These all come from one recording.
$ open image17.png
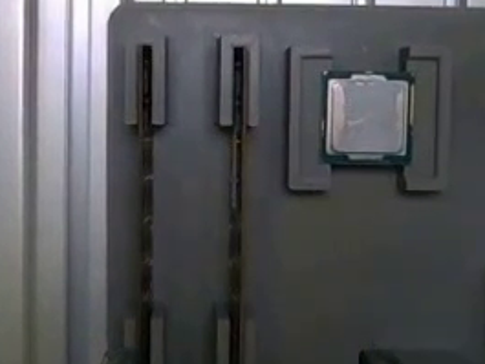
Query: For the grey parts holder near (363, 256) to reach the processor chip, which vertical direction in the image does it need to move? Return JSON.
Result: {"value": "up"}
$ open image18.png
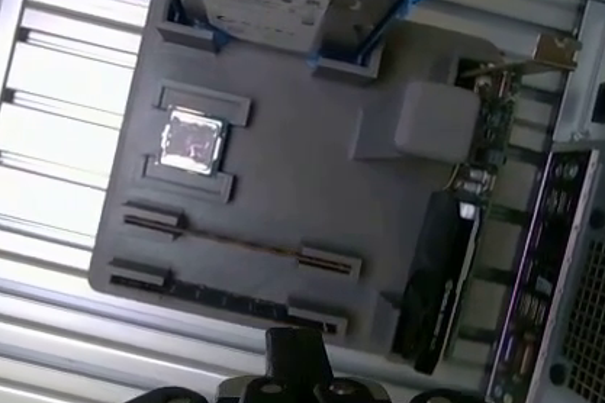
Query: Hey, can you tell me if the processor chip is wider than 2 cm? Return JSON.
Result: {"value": true}
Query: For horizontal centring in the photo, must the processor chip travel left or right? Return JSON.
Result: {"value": "right"}
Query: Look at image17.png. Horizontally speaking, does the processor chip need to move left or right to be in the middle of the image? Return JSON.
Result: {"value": "left"}
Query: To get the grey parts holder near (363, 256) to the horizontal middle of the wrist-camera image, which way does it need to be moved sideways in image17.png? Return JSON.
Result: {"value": "left"}
